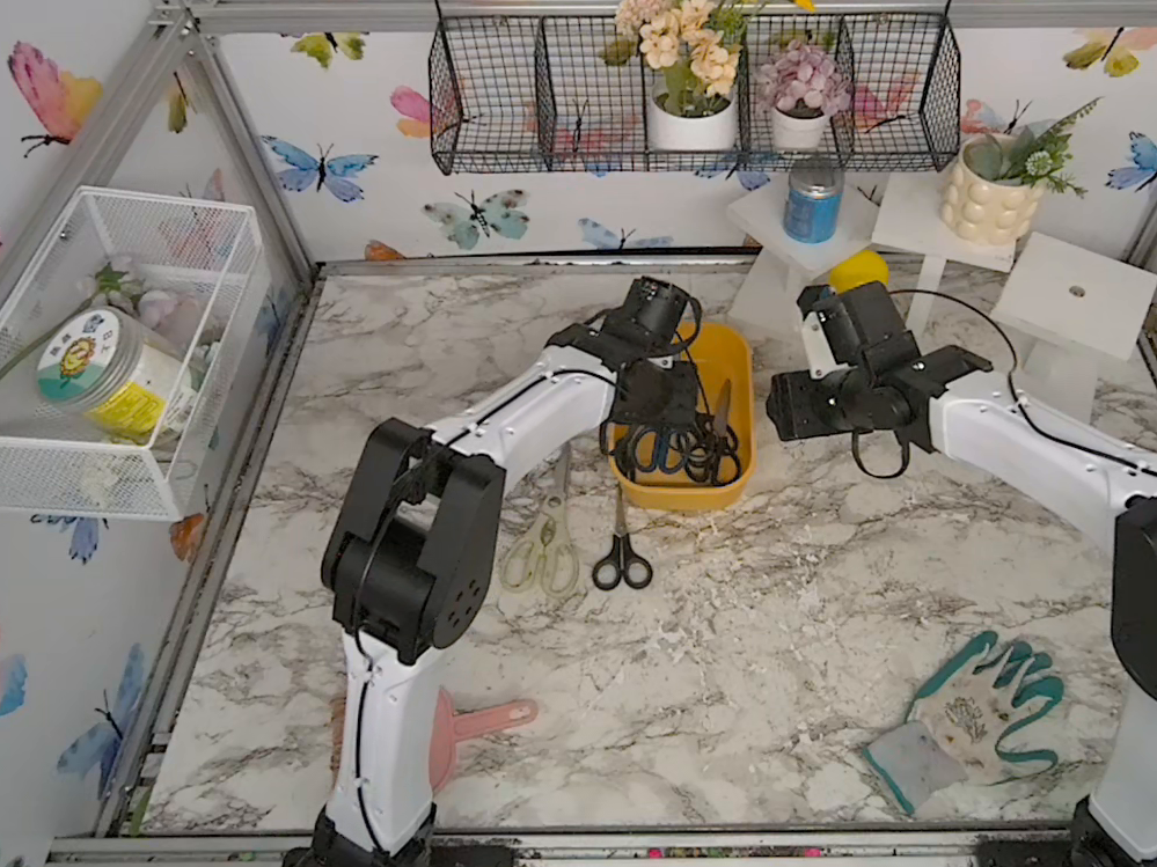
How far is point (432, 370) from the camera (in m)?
1.130
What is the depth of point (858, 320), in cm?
73.3
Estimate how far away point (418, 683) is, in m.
0.571
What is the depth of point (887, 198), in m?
0.986
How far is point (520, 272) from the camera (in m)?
1.252
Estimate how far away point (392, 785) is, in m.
0.615
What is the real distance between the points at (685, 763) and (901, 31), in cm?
78.7
